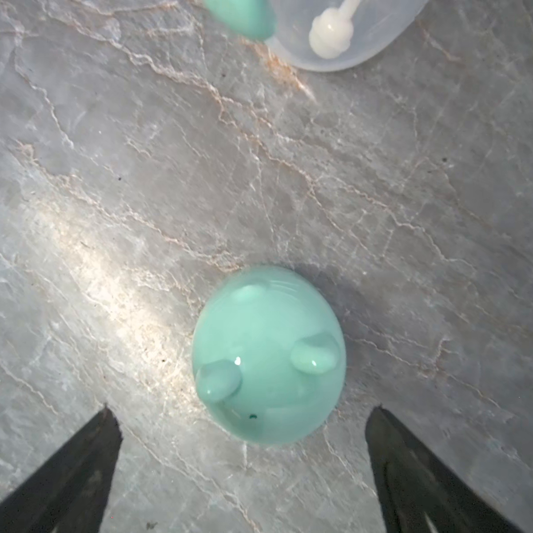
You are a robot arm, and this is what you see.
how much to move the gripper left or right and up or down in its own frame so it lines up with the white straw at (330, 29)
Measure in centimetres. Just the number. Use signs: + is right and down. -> (+3.8, -11.3)
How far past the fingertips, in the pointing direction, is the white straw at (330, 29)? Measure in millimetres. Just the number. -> 97
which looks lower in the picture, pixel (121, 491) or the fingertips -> pixel (121, 491)
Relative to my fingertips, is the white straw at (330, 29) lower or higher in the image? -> higher
